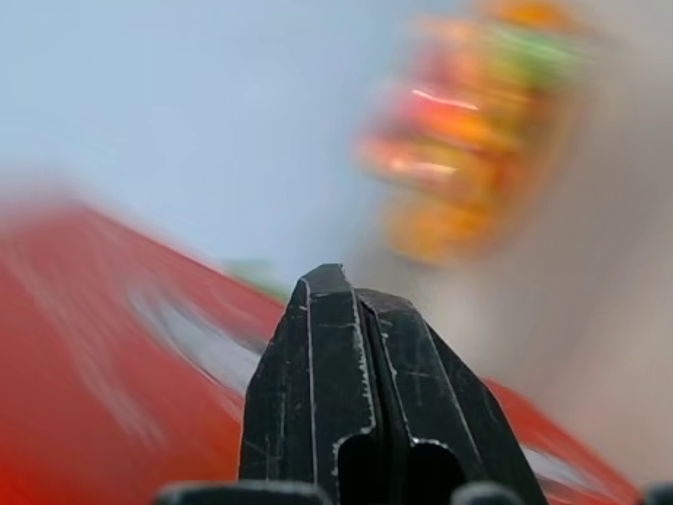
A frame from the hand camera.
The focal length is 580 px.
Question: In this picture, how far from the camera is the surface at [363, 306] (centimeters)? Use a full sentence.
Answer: The camera is separated from the surface at [363, 306] by 8.1 centimeters.

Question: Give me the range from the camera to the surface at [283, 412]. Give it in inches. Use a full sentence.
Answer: The estimated depth of the surface at [283, 412] from the camera is 2.6 inches.

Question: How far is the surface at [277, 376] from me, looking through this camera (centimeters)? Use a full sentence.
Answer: The z-distance from the camera to the surface at [277, 376] is 7.0 centimeters.

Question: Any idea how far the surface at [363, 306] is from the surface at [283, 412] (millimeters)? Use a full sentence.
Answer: As the crow flies, the surface at [363, 306] to the surface at [283, 412] is 21 millimeters.

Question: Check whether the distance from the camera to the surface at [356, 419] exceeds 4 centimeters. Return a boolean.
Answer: True

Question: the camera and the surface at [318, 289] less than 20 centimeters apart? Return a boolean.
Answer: True

